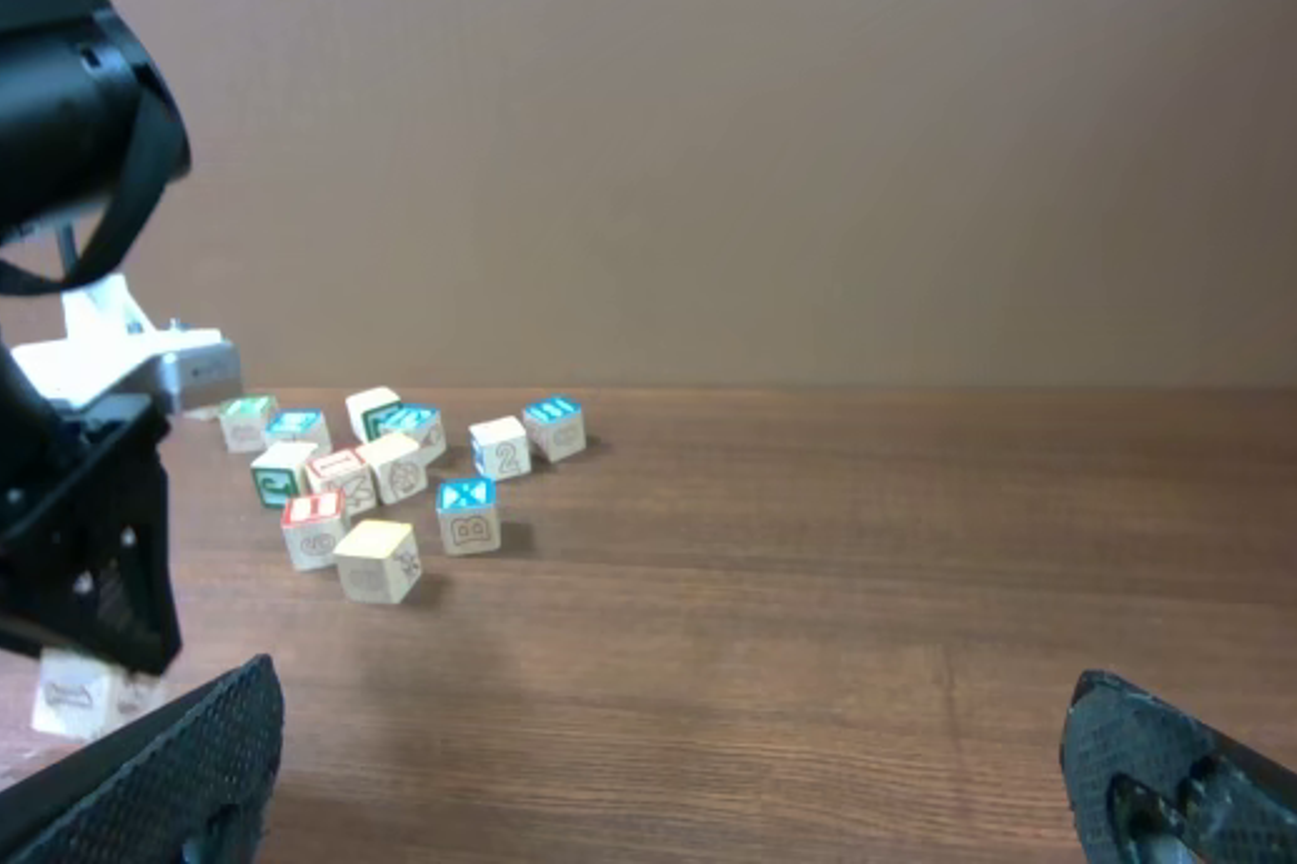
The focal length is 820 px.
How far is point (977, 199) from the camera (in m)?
0.547
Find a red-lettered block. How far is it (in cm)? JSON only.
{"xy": [316, 512], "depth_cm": 43.9}
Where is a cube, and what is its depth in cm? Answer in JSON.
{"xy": [376, 552], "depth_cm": 40.0}
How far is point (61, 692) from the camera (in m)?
0.273
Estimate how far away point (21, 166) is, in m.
0.192
